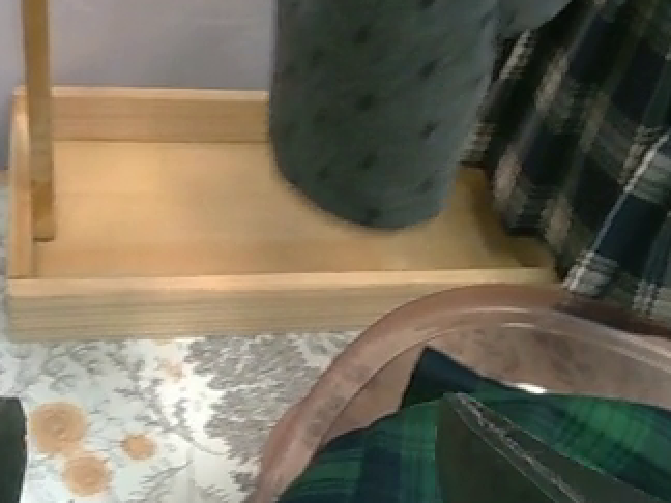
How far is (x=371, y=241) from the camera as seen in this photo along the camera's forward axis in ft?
2.306

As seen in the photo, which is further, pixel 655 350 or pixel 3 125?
pixel 3 125

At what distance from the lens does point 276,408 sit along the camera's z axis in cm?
56.8

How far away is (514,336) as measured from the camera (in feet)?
1.792

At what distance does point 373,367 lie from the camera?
0.486 metres

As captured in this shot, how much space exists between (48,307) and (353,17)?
0.364 meters

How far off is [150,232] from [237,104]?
0.153 metres

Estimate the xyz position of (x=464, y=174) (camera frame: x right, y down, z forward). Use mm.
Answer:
(117, -69, 776)

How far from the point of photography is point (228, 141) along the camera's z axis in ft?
2.462

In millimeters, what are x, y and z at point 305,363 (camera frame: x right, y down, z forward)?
(-23, 83, 602)

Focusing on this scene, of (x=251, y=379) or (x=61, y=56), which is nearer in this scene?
(x=251, y=379)

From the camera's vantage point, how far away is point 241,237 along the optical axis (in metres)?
0.672

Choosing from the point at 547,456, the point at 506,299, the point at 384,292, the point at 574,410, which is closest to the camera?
the point at 547,456

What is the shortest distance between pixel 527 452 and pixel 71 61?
2.165ft

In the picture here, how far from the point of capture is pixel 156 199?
68.0 cm

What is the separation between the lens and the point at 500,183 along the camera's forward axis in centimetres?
70.3

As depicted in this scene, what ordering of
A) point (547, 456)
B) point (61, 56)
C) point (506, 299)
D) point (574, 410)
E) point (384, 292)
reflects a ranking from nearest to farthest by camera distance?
point (547, 456)
point (574, 410)
point (506, 299)
point (384, 292)
point (61, 56)

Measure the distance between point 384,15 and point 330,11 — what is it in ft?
0.062

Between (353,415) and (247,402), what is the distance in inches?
4.84

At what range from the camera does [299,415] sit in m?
0.427

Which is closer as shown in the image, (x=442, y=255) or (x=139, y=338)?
(x=139, y=338)

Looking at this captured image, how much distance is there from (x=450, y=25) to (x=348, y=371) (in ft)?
0.861

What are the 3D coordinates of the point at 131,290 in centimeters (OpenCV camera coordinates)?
(-14.0, 2.7, 54.6)
